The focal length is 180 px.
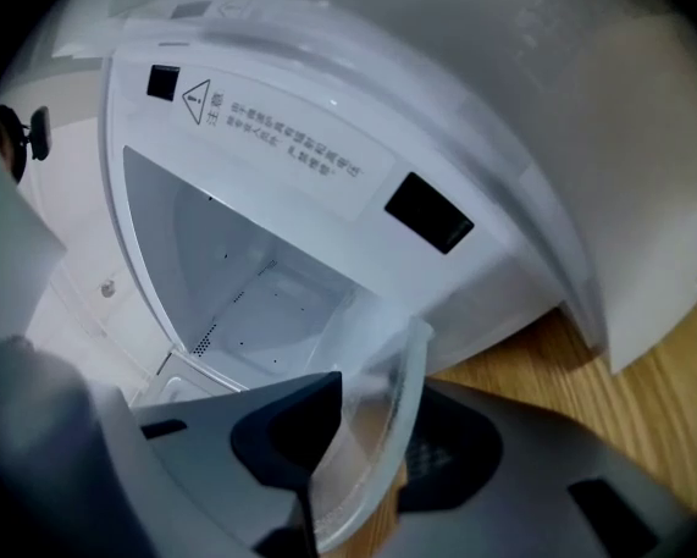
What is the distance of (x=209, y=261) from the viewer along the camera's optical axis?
0.22m

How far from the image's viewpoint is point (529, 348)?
0.06m

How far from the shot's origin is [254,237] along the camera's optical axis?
0.30 meters

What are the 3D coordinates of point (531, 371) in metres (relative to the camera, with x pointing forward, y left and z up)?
(0.054, -0.082, -0.042)

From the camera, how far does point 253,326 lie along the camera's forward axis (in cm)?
30.5

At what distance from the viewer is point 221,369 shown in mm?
231

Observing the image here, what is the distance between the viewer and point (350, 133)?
35mm

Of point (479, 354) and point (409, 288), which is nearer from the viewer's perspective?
point (409, 288)

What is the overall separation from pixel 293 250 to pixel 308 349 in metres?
0.20

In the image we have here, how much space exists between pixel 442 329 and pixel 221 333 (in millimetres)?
320

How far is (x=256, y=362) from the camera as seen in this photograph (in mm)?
270

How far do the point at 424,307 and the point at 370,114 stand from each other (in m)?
0.06

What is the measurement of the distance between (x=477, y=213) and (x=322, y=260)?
1.82 inches

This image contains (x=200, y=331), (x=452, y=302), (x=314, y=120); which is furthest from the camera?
(x=200, y=331)

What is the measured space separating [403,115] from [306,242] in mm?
42

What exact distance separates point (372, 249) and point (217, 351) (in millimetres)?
307

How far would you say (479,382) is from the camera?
77 millimetres

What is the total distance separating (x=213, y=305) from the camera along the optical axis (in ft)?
0.84

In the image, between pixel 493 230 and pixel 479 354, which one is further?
pixel 479 354

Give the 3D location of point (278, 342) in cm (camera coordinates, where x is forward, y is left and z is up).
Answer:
(31.3, 12.6, -11.2)

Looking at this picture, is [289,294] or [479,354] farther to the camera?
[289,294]

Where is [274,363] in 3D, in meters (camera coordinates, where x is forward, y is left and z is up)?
(0.283, 0.126, -0.139)

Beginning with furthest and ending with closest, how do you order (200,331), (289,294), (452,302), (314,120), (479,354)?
(289,294) > (200,331) > (479,354) > (452,302) > (314,120)
